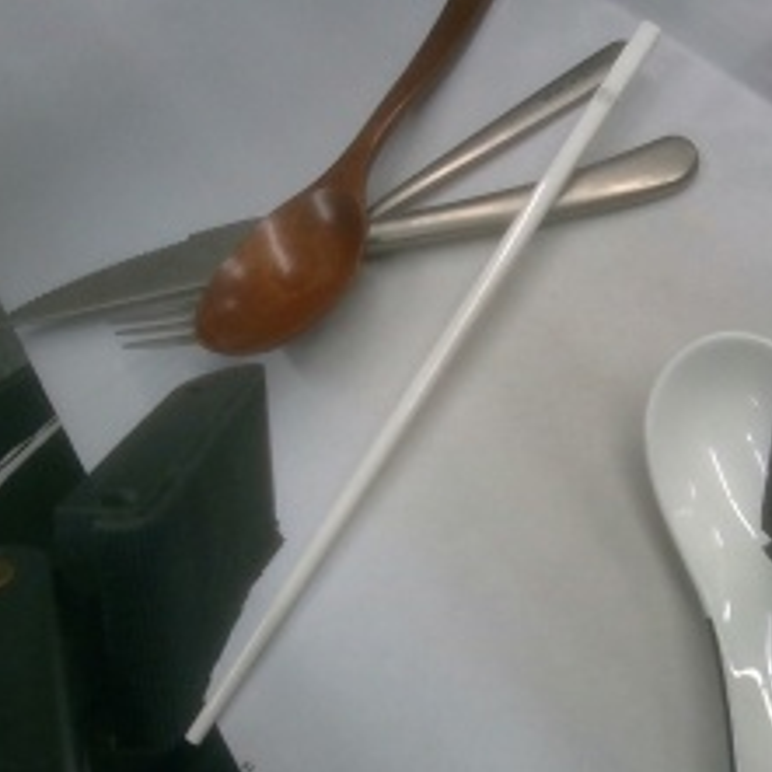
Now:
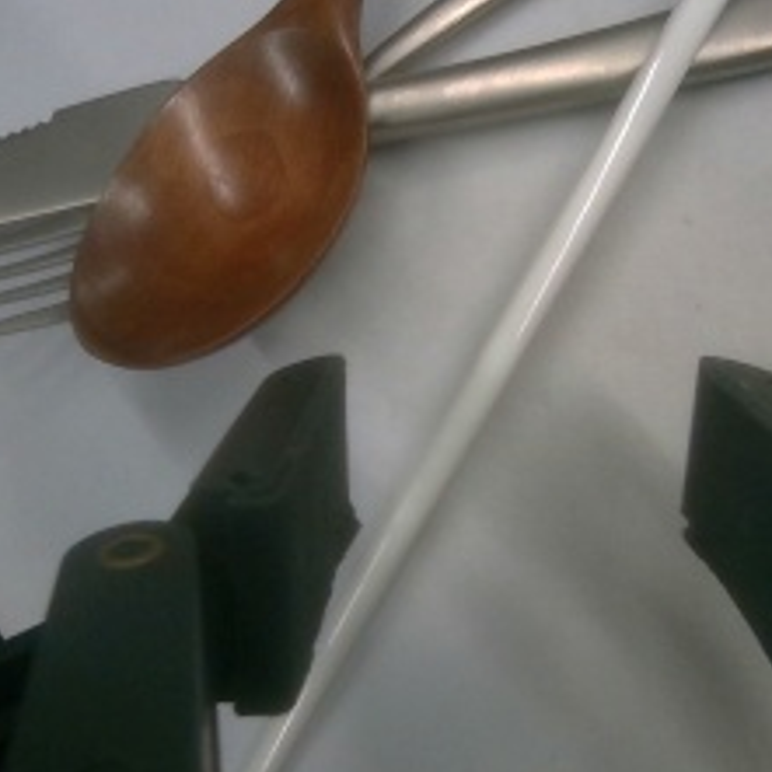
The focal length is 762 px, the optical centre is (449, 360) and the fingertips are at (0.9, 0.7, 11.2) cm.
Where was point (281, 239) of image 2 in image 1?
[312, 299]
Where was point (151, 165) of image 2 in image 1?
[248, 255]
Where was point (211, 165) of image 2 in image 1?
[279, 258]
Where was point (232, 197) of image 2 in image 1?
[288, 277]
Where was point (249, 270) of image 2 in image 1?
[295, 310]
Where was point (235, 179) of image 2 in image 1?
[291, 268]
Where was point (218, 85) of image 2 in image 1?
[285, 217]
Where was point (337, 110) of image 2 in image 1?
[349, 231]
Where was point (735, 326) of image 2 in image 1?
[578, 354]
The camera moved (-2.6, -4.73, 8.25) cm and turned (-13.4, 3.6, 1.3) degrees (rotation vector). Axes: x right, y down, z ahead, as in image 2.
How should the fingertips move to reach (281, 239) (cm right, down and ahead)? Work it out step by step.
Match in image 1: (312, 299)
Lens distortion: small
Corrected for the turn = (312, 299) rotated by (13.4, -3.6, -1.3) degrees = (250, 114)
Disparity in y = 114 − 239 = -125 px
Pixels from centre = 114 − 360 = -246 px
Depth = (focal length × move down − pixels from centre × move ahead) ÷ disparity = (762 × (-4.73) − (-246) × 8.25) ÷ (-125) = (-3604.26 − (-2029.5)) ÷ (-125) = -1574.76 ÷ (-125) = 12.6 cm
Right of the camera = (x − centre x) × depth ÷ focal length = (281 − 449) × 12.6 ÷ 762 = -2.8 cm
Down from the camera = (y − centre y) × depth ÷ focal length = (239 − 360) × 12.6 ÷ 762 = -2.0 cm
From the fingertips = (right, down, depth) − fingertips = (-2.8, -2.0, 12.6) − (0.9, 0.7, 11.2) = (-3.7, -2.7, 1.4) cm
Would closing now pinch that exact spot? no
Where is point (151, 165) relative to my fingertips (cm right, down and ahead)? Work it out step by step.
Match in image 1: (248, 255)
Lens distortion: small
Corrected for the turn = (248, 255) rotated by (13.4, -3.6, -1.3) degrees = (176, 65)
Disparity in y = 65 − 165 = -100 px
Pixels from centre = 65 − 360 = -295 px
Depth = (focal length × move down − pixels from centre × move ahead) ÷ disparity = (762 × (-4.73) − (-295) × 8.25) ÷ (-100) = (-3604.26 − (-2433.75)) ÷ (-100) = -1170.51 ÷ (-100) = 11.7 cm
Right of the camera = (x − centre x) × depth ÷ focal length = (151 − 449) × 11.7 ÷ 762 = -4.6 cm
Down from the camera = (y − centre y) × depth ÷ focal length = (165 − 360) × 11.7 ÷ 762 = -3.0 cm
From the fingertips = (right, down, depth) − fingertips = (-4.6, -3.0, 11.7) − (0.9, 0.7, 11.2) = (-5.5, -3.7, 0.5) cm
Would closing now pinch that exact spot? no
